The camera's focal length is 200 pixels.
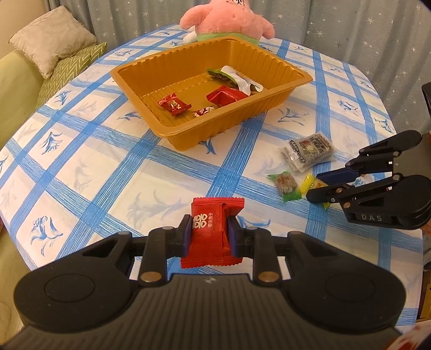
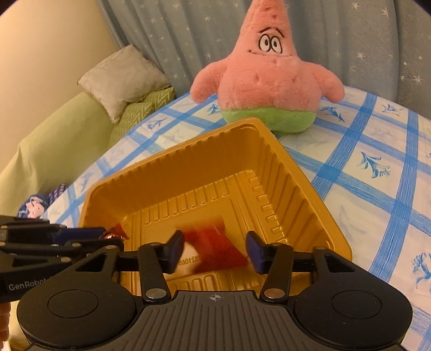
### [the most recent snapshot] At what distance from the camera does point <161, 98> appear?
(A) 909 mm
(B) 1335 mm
(A)

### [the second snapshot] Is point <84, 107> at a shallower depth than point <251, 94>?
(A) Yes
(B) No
(B)

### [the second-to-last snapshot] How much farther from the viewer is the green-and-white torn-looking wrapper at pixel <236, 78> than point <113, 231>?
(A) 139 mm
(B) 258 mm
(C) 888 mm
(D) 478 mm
(A)

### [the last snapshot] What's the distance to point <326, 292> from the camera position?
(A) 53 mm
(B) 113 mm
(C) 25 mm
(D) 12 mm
(A)

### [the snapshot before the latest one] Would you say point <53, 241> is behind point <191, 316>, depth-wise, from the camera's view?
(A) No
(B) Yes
(B)

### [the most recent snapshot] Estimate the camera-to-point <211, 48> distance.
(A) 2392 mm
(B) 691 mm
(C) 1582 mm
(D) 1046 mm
(B)

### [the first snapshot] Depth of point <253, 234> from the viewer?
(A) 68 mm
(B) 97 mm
(B)

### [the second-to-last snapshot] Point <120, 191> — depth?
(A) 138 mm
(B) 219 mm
(B)

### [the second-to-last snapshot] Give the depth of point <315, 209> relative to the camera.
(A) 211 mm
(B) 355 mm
(A)

